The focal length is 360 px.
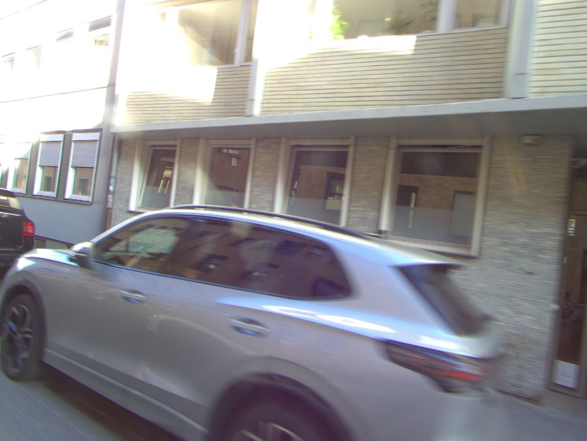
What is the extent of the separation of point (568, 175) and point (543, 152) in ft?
1.22

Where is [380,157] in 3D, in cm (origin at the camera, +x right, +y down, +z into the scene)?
(126, -88, 535)

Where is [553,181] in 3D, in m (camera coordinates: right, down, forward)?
(3.10, -0.44, 4.42)

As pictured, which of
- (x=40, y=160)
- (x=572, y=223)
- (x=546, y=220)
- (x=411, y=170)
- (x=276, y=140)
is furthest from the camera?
(x=40, y=160)

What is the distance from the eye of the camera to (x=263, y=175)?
6.25 m

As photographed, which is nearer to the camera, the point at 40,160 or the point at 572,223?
the point at 572,223

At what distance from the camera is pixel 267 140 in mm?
6246

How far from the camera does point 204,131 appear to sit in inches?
252

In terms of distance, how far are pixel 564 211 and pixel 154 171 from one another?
24.4 feet

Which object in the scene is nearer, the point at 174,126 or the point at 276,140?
the point at 276,140

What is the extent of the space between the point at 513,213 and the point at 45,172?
1091 centimetres

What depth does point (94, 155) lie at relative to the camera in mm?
8493

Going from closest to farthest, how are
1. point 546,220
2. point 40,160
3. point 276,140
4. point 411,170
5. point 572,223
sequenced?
point 546,220, point 572,223, point 276,140, point 411,170, point 40,160

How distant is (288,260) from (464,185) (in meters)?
4.08

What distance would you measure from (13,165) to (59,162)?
2648 mm

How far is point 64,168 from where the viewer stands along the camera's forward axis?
9.06 meters

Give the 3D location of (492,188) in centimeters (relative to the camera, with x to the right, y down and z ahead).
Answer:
(252, -38, 469)

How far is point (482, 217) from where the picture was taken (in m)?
4.73

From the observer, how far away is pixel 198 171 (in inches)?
272

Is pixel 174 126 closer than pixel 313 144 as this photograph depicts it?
No

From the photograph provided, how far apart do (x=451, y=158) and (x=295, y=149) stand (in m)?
2.47

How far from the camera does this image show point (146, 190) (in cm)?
797

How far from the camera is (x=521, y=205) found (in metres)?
4.54
